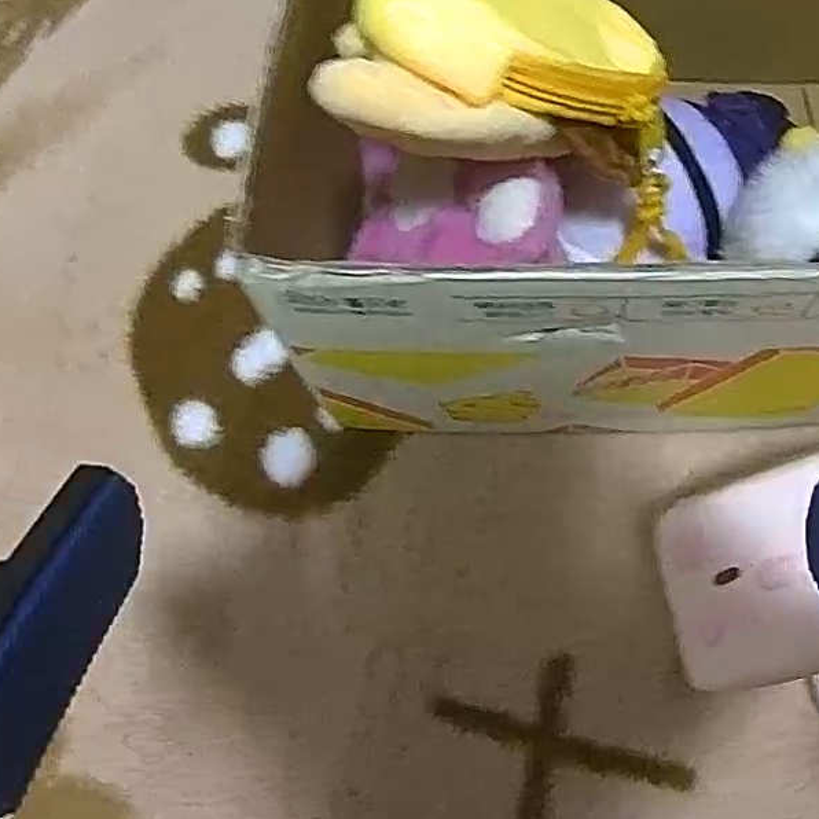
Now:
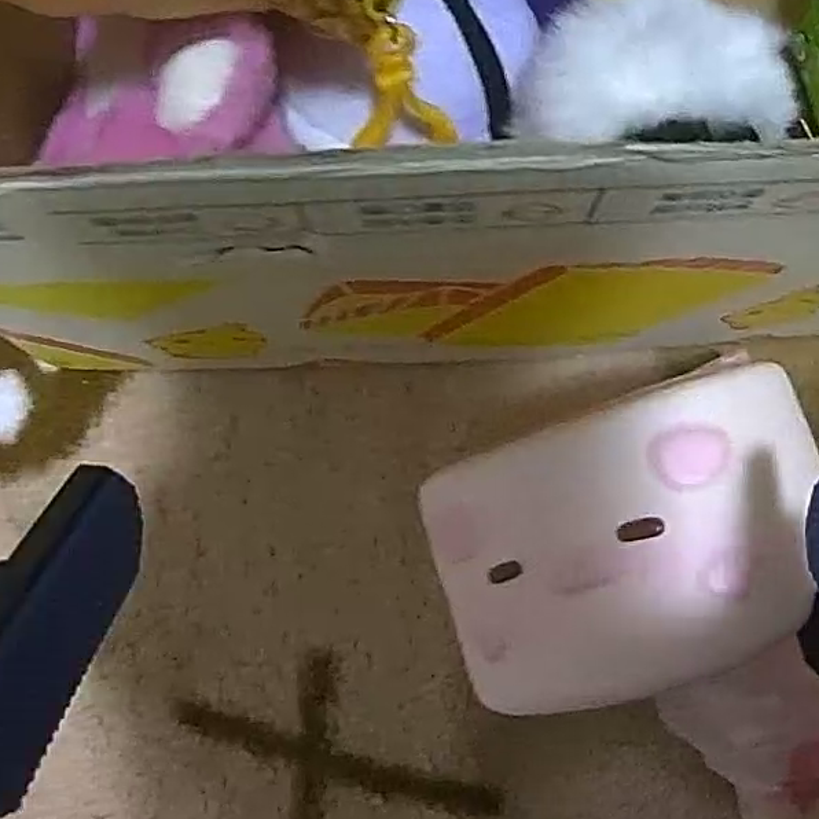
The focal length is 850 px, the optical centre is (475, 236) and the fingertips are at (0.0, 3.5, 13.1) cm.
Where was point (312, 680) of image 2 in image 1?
[550, 678]
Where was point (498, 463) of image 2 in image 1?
[707, 510]
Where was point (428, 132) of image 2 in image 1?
[664, 253]
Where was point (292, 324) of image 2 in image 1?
[566, 393]
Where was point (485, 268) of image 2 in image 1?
[725, 350]
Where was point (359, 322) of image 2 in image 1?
[618, 391]
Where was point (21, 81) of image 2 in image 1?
[331, 194]
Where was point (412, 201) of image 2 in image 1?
[698, 298]
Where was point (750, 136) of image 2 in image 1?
out of view
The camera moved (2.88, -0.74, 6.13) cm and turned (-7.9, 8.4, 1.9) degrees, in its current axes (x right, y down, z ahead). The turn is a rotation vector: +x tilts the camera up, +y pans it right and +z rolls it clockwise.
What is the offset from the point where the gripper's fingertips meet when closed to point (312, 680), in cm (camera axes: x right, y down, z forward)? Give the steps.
Same point in image 1: (550, 678)
Lens distortion: noticeable, but triangulation still works here
Without the rotation = (550, 678) rotated by (7.9, -8.4, -1.9) degrees = (436, 537)
Disparity in y = 537 - 680 = -143 px
Pixels from centre = 537 - 236 = 301 px
Depth = (focal length · move down - pixels from centre · move ahead) / disparity = (850 · (-0.74) - 301 · 6.13) / (-143) = (-629 - 1845.13) / (-143) = -2474.13 / (-143) = 17.3 cm
Right of the camera ≈ -3.7 cm
Down from the camera ≈ 10.2 cm
Offset = (right, down, depth) - fingertips = (-3.7, 10.2, 17.3) - (0.0, 3.5, 13.1) = (-3.7, 6.7, 4.2) cm
Between the fingers? no
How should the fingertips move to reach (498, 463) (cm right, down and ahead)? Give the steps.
Same point in image 1: (707, 510)
Lens distortion: too large to triangulate
Depth by eye ≈ 14.6 cm
Right of the camera = (x - centre x) · depth / focal length = (498 - 475) · 14.6 / 850 = 0.4 cm
Down from the camera = (y - centre y) · depth / focal length = (463 - 236) · 14.6 / 850 = 3.9 cm
Offset = (right, down, depth) - fingertips = (0.4, 3.9, 14.6) - (0.0, 3.5, 13.1) = (0.4, 0.4, 1.5) cm
Between the fingers? maybe
